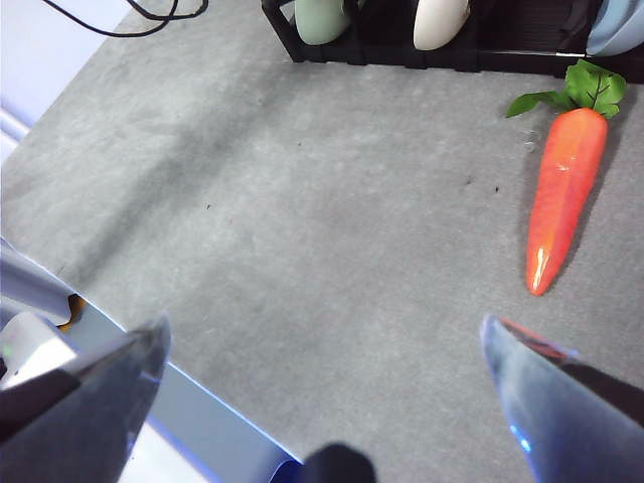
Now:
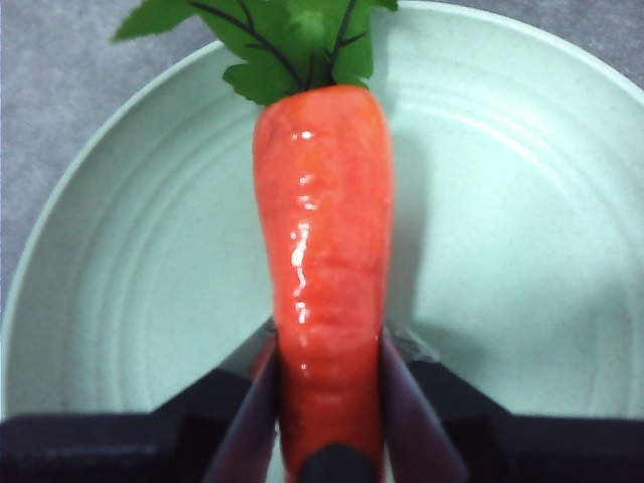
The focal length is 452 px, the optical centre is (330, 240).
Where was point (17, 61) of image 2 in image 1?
[225, 164]
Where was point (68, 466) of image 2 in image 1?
on the gripper
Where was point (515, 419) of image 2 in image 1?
on the gripper
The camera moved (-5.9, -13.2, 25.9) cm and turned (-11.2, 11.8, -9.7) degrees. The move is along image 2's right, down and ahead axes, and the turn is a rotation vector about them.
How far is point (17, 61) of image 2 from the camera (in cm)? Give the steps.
In image 1: (225, 164)
Lens distortion: small
Corrected for the turn = (225, 164) rotated by (11.2, -11.8, 9.7) degrees = (135, 32)
Disparity in x = 135 - 17 = 118 px
Pixels from centre = 135 - 330 = -195 px
Depth = (focal length × move right - pixels from centre × move ahead) / disparity = (452 × (-5.9) - (-195) × 25.9) / 118 = (-2666.8 - (-5050.5)) / 118 = 2383.7 / 118 = 20.2 cm
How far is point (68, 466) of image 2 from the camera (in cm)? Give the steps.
In image 1: it moves with the camera, so can't triangulate
Depth by eye ≈ 5.3 cm
